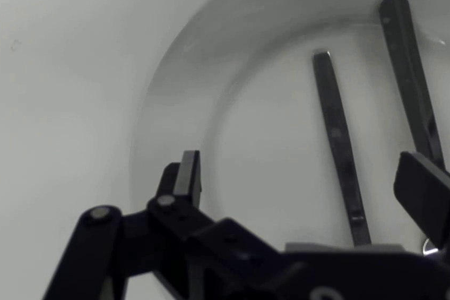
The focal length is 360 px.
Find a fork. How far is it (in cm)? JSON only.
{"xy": [404, 63], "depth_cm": 19.7}
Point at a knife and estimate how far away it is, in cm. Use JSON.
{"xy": [338, 133], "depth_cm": 20.9}
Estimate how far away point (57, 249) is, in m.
0.23
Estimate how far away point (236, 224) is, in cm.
9.7
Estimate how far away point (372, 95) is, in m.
0.21
